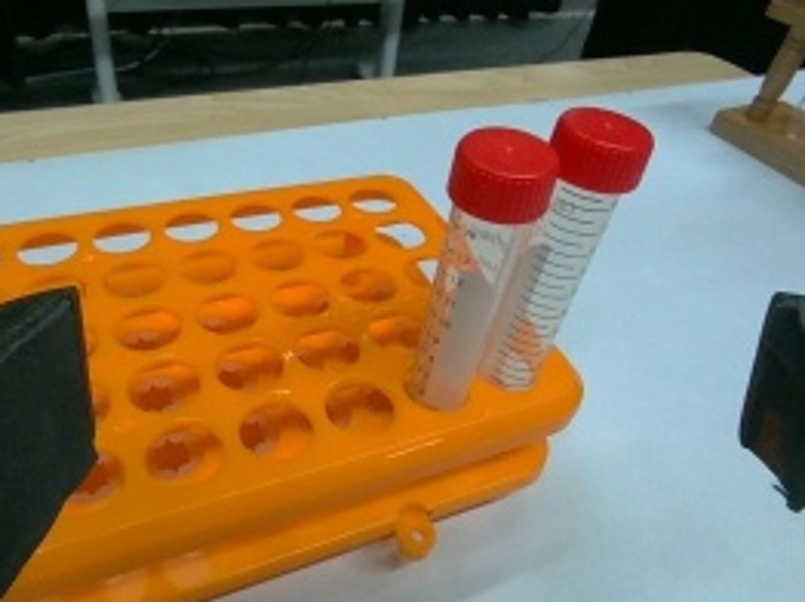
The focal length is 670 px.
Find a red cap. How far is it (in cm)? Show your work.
Location: (505, 161)
Endpoints: (452, 164), (554, 187)
Apparent size = sqrt((554 - 452)^2 + (187 - 164)^2) = 105 px
Actual size: about 2.0 cm
Distance = focal length * actual size / apparent size = 670 * 2.0 / 105 = 12.8 cm
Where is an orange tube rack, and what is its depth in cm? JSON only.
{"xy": [278, 462], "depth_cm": 15.7}
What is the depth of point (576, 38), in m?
2.484
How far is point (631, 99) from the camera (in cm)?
47.2
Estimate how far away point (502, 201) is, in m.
0.129
